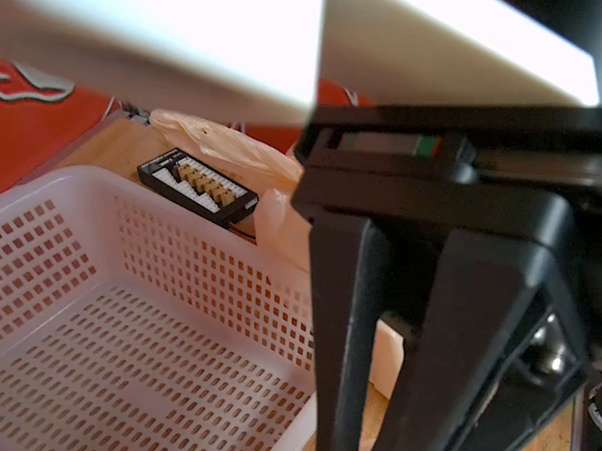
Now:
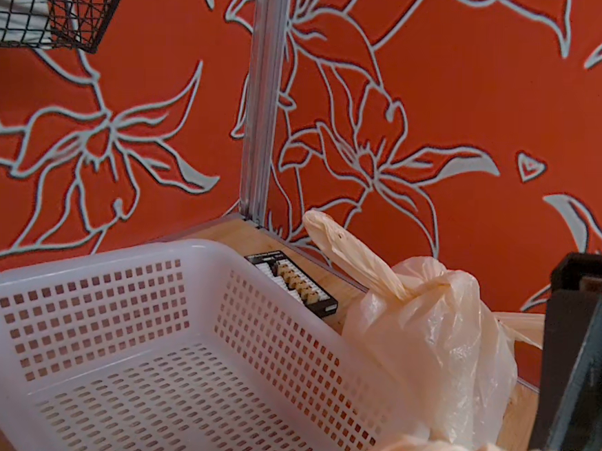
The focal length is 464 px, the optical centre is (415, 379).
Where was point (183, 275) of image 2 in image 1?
[63, 217]
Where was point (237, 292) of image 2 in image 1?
[132, 220]
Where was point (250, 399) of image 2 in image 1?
[186, 334]
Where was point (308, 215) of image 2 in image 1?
[159, 115]
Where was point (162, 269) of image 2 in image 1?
[35, 217]
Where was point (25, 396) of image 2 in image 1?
out of view
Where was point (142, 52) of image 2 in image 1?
out of view
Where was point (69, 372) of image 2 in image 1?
out of view
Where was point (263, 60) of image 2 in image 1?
out of view
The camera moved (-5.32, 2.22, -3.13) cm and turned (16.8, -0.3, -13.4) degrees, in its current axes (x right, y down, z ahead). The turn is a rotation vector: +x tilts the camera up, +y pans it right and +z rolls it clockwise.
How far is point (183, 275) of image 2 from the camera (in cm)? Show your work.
In image 1: (63, 217)
Lens distortion: small, but non-square pixels can throw off triangulation
Estimated depth ~ 51.7 cm
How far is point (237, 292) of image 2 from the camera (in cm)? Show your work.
In image 1: (132, 220)
Lens distortion: small, but non-square pixels can throw off triangulation
Estimated depth ~ 52.8 cm
